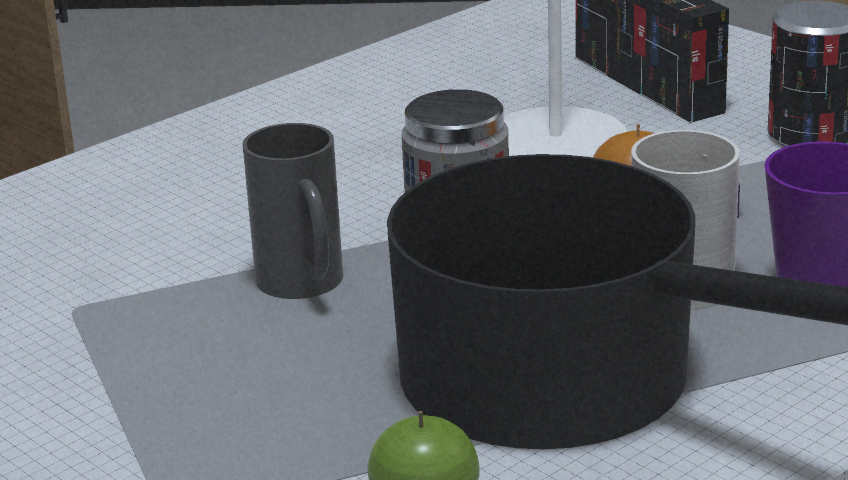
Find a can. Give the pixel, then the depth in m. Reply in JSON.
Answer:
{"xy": [809, 73], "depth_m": 1.520}

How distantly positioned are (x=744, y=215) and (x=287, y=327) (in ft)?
1.25

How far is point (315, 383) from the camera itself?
1255mm

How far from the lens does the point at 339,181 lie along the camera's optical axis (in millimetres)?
1542

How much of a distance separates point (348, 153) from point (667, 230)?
0.41 metres

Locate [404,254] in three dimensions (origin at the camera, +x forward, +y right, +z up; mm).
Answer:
(1168, -12, -9)

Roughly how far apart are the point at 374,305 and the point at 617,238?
18.5 cm

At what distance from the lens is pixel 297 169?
1.31m

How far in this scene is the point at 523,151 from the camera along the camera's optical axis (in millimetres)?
1546

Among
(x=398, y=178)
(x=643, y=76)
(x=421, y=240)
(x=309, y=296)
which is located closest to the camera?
(x=421, y=240)

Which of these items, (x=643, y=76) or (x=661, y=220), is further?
(x=643, y=76)

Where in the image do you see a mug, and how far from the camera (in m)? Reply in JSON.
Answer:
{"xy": [293, 210], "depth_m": 1.329}

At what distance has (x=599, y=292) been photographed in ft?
3.68

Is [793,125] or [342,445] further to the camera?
[793,125]

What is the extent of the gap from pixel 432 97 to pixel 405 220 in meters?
0.21

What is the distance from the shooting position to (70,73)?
4.19m

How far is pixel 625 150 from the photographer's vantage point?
1.41 m

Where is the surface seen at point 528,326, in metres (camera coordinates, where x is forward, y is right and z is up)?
(1.130, 0.064, -0.053)

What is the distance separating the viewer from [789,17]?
1.53 metres
